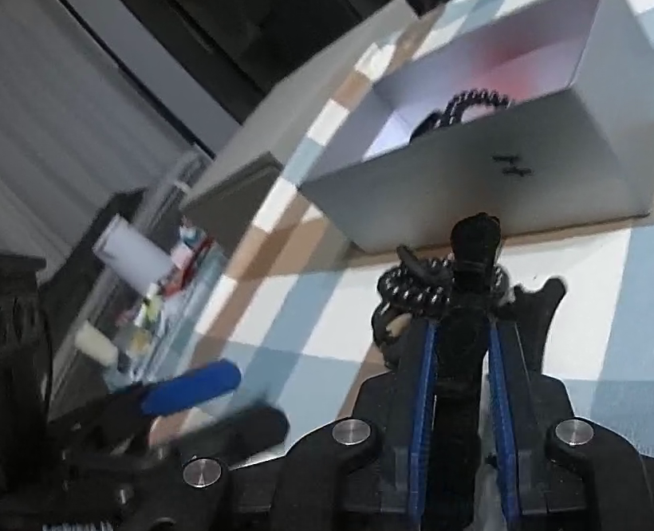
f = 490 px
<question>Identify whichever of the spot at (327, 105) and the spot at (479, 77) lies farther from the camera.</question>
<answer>spot at (327, 105)</answer>
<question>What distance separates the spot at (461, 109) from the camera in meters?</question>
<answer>0.230</answer>
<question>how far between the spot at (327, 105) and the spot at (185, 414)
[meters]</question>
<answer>0.388</answer>
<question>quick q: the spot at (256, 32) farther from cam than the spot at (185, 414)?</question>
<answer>Yes.</answer>
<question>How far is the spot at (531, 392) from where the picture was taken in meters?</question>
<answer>0.087</answer>
